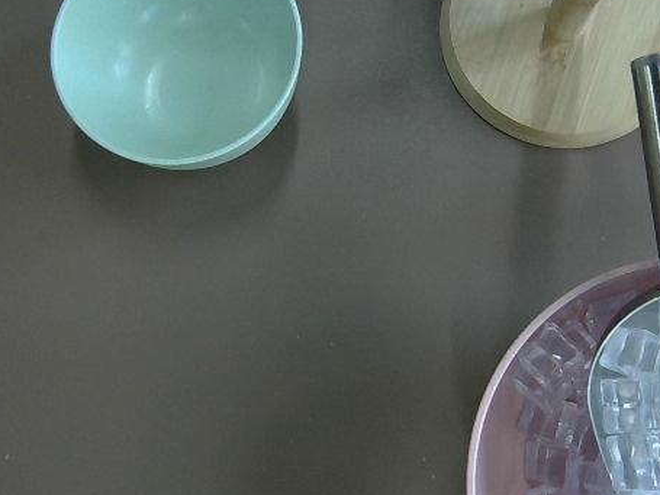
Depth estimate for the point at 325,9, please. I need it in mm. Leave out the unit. 431
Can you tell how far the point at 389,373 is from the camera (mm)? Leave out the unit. 382
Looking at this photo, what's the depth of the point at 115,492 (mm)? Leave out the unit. 382
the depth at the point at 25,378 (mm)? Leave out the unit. 400
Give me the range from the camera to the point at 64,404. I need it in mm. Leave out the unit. 395
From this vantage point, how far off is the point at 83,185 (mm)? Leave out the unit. 420
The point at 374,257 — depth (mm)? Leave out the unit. 397
